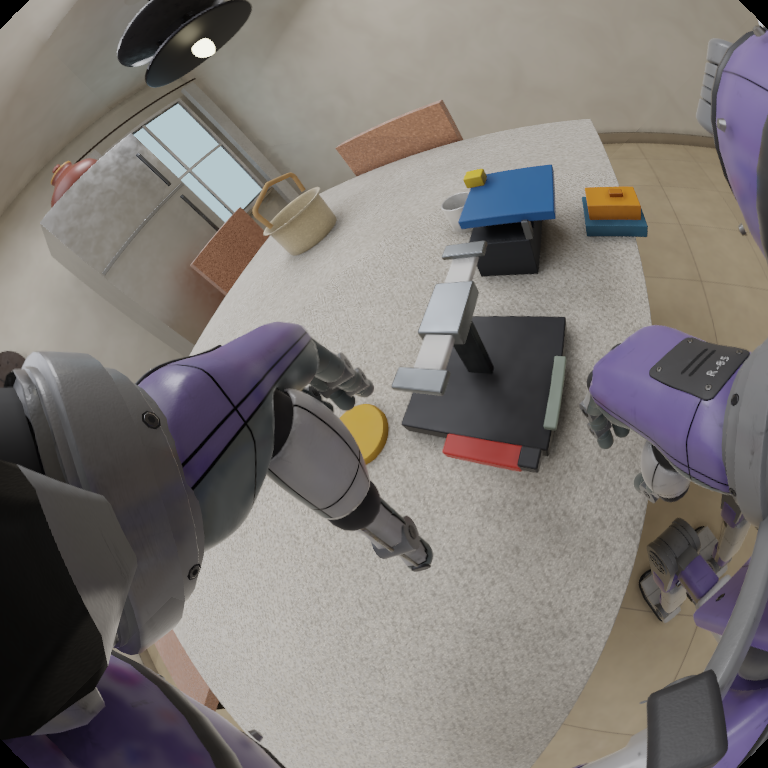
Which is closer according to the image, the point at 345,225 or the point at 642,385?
the point at 642,385

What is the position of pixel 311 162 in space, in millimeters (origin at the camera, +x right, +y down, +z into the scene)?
(-785, -2397, 2765)

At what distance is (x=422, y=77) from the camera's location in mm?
1618

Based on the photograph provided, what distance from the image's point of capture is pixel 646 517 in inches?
25.40

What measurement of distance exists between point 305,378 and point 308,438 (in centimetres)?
3.5

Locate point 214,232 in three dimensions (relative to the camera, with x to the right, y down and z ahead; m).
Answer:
(-1.128, -1.008, 1.720)

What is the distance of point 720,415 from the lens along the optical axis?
0.061 m

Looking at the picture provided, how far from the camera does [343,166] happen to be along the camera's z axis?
2725mm

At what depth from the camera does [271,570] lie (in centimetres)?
37.7

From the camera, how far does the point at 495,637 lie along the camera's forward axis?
0.212 meters

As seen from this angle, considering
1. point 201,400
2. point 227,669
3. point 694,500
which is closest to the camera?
point 201,400

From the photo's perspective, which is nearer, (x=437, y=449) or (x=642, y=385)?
(x=642, y=385)

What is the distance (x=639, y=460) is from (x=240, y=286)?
1.241 metres

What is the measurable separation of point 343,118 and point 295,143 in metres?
0.682

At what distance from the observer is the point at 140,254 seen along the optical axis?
1358 mm

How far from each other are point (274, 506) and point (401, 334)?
32.7 cm

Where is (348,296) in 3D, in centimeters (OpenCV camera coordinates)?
(-7.1, -17.4, 60.7)

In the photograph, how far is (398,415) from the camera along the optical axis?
0.401 meters

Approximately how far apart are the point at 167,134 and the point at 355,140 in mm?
2757

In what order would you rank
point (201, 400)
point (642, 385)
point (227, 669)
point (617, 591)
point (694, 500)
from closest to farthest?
point (201, 400), point (642, 385), point (617, 591), point (227, 669), point (694, 500)

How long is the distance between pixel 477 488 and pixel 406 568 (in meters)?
0.114

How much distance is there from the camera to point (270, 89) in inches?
76.52
